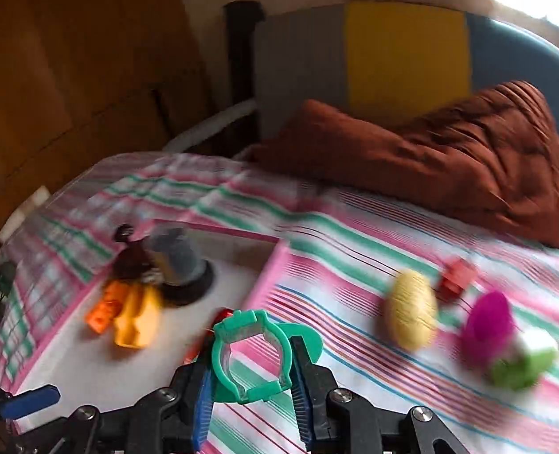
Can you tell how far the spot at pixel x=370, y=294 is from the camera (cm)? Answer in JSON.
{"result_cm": 22.7}

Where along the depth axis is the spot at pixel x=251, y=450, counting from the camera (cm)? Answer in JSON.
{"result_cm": 13.3}

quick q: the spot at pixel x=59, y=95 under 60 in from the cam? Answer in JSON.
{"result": true}

